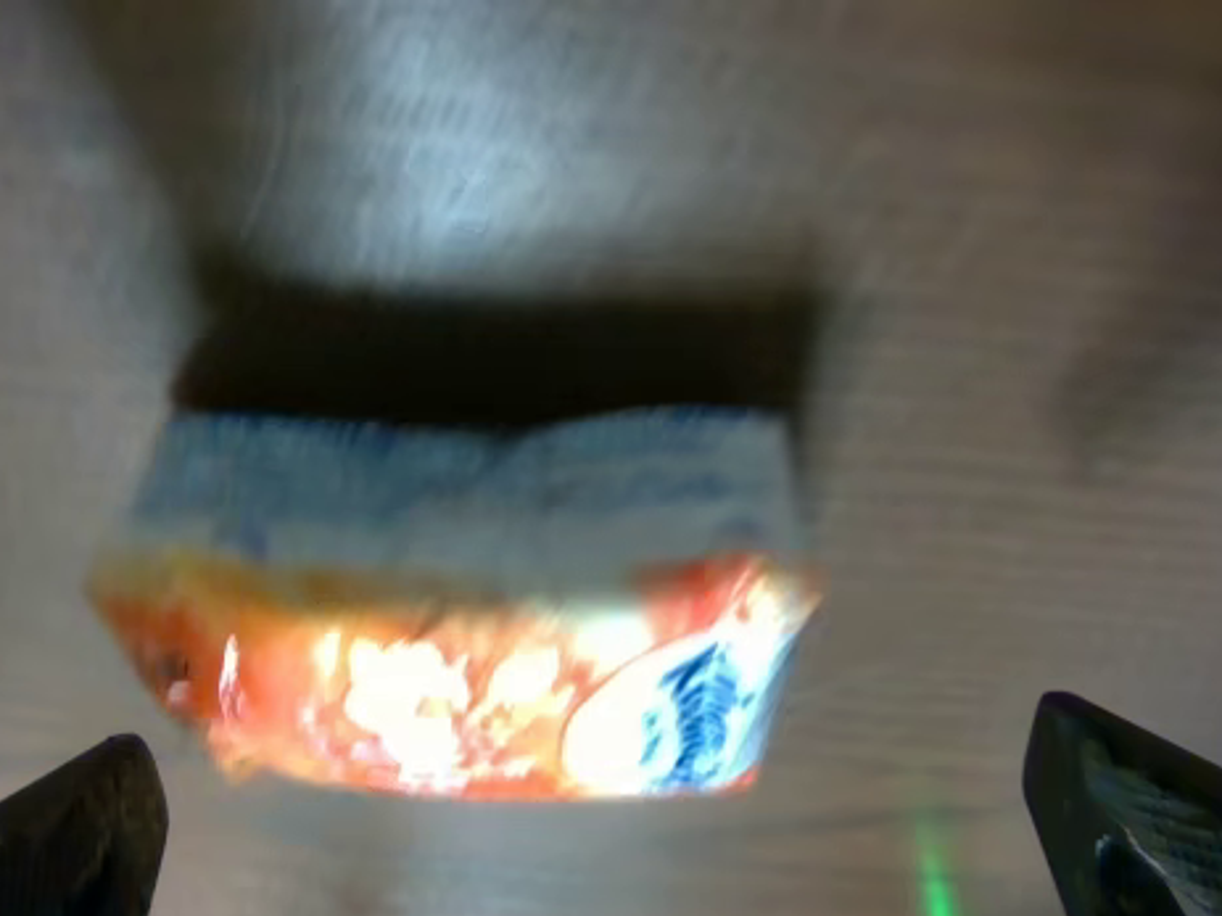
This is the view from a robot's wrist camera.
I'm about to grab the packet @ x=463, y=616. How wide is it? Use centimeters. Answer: 4.2 cm.
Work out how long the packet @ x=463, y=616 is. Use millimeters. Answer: 70 mm.
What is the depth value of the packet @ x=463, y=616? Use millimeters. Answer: 81 mm.
